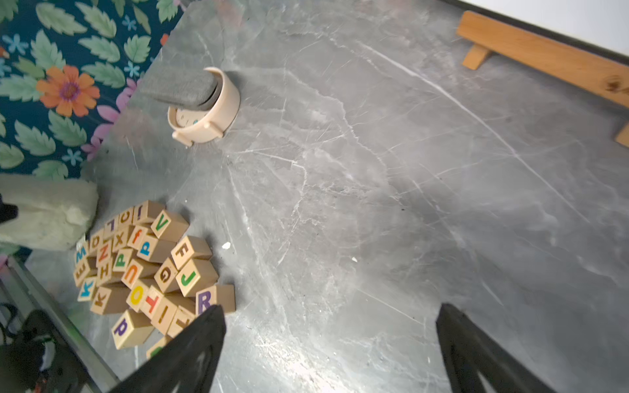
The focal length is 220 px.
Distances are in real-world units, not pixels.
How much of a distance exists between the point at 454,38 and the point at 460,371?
0.344 meters

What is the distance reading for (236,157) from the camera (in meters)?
0.349

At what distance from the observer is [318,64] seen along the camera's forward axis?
358 millimetres

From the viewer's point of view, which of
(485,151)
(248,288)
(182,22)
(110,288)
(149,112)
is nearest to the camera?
(485,151)

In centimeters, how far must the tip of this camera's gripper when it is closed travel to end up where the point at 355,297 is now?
14.0

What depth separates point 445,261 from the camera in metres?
0.207

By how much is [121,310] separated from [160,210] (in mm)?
138

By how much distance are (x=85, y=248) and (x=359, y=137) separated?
461mm

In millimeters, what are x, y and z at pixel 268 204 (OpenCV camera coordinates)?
(-75, 16, 298)

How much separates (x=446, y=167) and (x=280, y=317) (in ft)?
0.767

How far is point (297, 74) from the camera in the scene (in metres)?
0.366

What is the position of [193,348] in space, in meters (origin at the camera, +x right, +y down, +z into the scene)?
(-0.050, 0.056, 0.083)

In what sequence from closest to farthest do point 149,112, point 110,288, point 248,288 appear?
point 248,288 < point 110,288 < point 149,112

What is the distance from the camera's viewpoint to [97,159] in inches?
19.69

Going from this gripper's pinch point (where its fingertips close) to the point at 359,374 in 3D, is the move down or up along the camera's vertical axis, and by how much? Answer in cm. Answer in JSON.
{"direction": "down", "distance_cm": 10.4}

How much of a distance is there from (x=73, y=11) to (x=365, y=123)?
687 mm

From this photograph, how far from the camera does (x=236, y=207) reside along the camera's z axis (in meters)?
0.314

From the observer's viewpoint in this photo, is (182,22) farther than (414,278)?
Yes

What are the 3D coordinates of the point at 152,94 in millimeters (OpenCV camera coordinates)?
(-287, -151, 366)

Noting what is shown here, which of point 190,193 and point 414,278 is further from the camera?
point 190,193

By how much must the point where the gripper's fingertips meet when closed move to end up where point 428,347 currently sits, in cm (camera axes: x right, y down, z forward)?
(8.8, 7.5, 9.5)

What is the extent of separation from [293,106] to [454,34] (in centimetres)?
23.6

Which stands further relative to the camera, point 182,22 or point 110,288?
point 182,22

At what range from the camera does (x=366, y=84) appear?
0.310 meters

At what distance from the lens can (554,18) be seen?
0.623 feet

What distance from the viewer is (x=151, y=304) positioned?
27.0cm

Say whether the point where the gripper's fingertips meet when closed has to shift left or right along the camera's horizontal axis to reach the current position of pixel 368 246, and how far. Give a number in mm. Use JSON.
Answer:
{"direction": "right", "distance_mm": 46}
